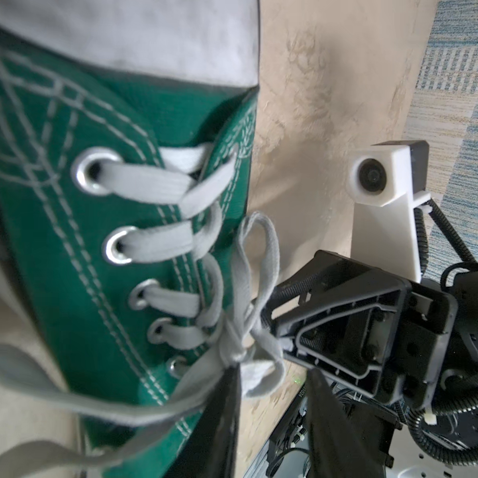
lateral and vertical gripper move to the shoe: Left by 0.031 m; up by 0.085 m
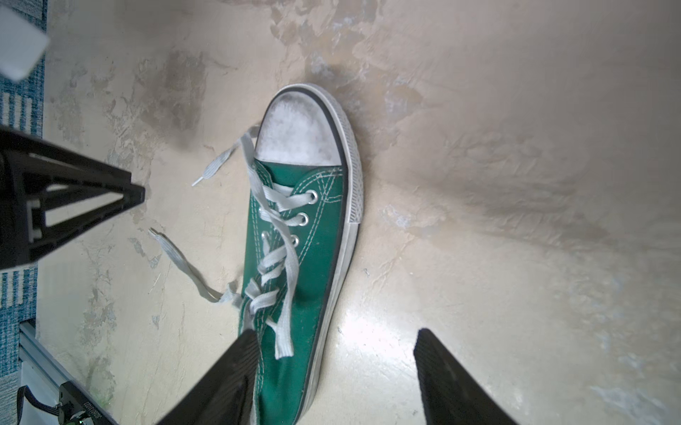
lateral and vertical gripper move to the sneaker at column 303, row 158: Left by 0.020 m; up by 0.043 m
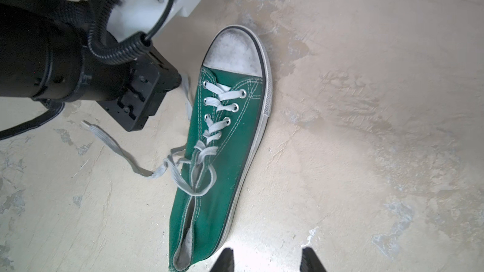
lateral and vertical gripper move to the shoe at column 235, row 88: Left by 0.033 m; up by 0.037 m
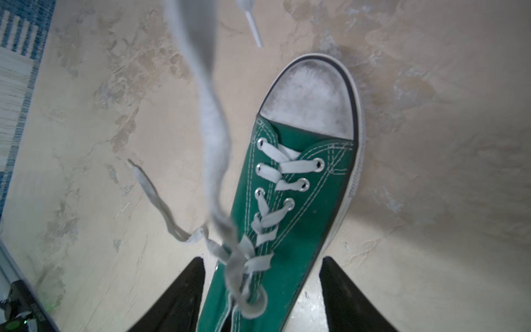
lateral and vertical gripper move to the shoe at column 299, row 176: Right by 0.028 m; up by 0.019 m
